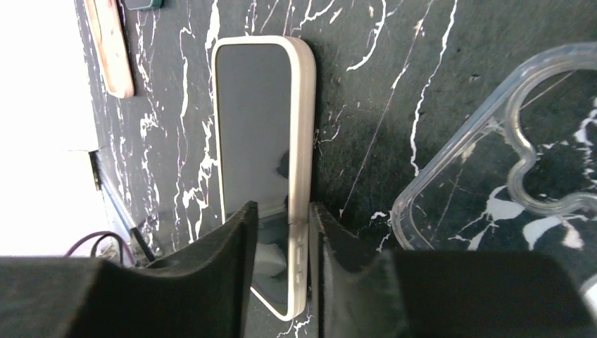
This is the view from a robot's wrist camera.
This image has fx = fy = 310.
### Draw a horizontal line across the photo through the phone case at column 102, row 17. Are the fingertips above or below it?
The fingertips appear below the phone case at column 102, row 17 in the photo.

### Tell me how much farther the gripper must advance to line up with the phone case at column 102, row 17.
The fingertips would draw even with the phone case at column 102, row 17 after a forward move of 25.1 cm.

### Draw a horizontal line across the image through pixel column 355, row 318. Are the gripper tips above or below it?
The gripper tips appear above pixel column 355, row 318 in the image.

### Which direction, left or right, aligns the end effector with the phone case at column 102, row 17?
The phone case at column 102, row 17 is positioned to the gripper's left.

